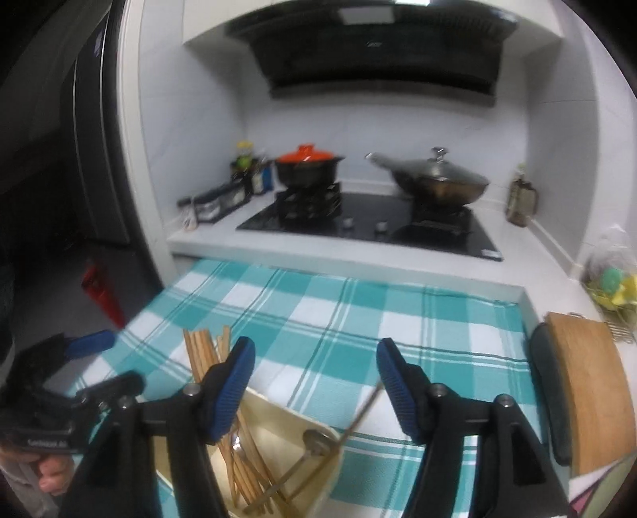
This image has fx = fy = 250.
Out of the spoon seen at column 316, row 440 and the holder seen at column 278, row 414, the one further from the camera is the holder.
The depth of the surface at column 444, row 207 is 0.606 m.
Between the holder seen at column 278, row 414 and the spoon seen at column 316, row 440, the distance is 0.052 m.
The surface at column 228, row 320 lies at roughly 0.465 m from the camera.
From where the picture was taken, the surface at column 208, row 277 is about 0.597 m away.
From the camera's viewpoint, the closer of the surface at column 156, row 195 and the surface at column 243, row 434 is the surface at column 243, row 434.
